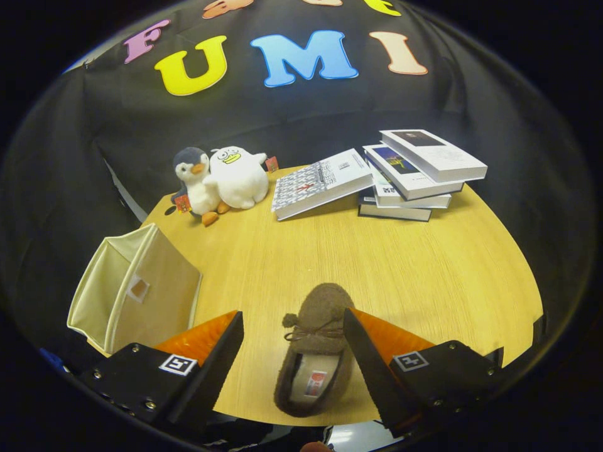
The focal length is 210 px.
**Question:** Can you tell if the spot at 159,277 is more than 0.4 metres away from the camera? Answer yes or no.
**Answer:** no

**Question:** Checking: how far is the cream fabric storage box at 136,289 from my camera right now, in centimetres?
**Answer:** roughly 22.1 centimetres

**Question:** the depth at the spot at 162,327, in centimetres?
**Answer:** roughly 24.7 centimetres

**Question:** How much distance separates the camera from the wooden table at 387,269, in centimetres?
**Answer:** roughly 34.3 centimetres

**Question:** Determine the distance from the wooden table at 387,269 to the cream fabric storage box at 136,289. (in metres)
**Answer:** roughly 0.421 metres

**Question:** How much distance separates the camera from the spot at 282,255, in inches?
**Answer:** roughly 16.5 inches

